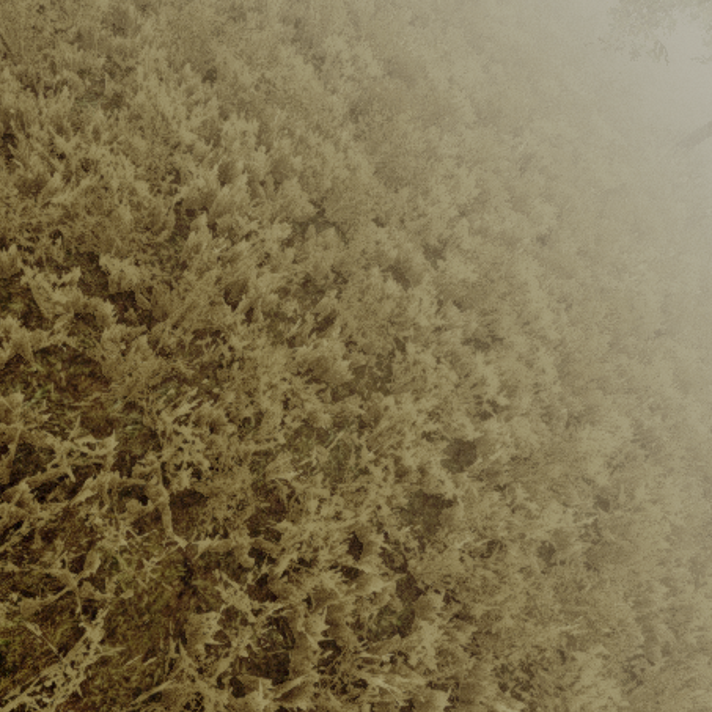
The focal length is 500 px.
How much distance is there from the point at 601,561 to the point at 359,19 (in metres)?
7.75

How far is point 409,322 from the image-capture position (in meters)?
5.13

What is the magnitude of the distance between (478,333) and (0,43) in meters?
4.91

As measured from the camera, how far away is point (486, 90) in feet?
28.5

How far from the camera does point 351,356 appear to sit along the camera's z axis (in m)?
4.39

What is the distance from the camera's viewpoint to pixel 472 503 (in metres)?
4.38

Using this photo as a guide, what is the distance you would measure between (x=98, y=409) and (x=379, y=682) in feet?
8.13

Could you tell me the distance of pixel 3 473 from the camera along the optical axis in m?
2.77

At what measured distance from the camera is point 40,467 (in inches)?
118

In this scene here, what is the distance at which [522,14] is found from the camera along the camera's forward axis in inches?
436

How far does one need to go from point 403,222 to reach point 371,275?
1449 millimetres

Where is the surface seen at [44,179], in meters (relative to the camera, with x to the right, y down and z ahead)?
(-2.16, -1.22, 3.59)

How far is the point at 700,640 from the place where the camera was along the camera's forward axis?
16.6 feet

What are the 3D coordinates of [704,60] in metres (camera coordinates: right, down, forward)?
(11.07, -9.35, 15.68)

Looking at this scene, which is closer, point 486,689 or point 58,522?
point 58,522

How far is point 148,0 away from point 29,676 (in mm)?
5623

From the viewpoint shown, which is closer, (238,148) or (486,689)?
(486,689)

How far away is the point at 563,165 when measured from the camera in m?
8.35

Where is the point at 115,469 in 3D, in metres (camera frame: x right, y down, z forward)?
(-1.51, 0.72, 3.22)

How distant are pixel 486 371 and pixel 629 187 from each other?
794 centimetres

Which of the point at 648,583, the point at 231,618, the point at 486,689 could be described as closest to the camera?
the point at 231,618

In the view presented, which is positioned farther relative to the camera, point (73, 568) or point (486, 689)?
point (486, 689)

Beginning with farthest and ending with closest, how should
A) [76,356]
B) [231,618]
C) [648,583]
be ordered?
[648,583]
[76,356]
[231,618]
